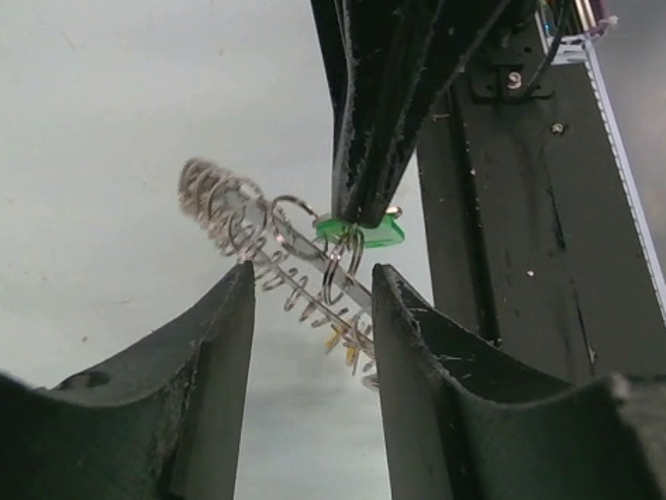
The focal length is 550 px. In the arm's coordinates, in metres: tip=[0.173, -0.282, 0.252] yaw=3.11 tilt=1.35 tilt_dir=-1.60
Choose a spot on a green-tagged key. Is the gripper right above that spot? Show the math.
Green-tagged key: at (330, 230)
Spot straight below the gripper: (322, 400)
Error right in the picture ≈ 0.006 m
Error up in the picture ≈ 0.013 m
Picture right, in the arm's axes = (cos(yaw), sin(yaw)) = (cos(3.11), sin(3.11)) = (-1.000, 0.032)
Picture up, in the arm's axes = (-sin(yaw), cos(yaw)) = (-0.032, -1.000)
Move = error right · picture right + error up · picture up = 0.006 · (-1.000, 0.032) + 0.013 · (-0.032, -1.000) = (-0.006, -0.013) m
New position = tip + move = (0.173, -0.282) + (-0.006, -0.013) = (0.167, -0.295) m
Distance to move = √((-0.006)² + (-0.013)²) = 0.014 m
Lined up (within 0.02 m)? 0.014 < 0.02, so yes
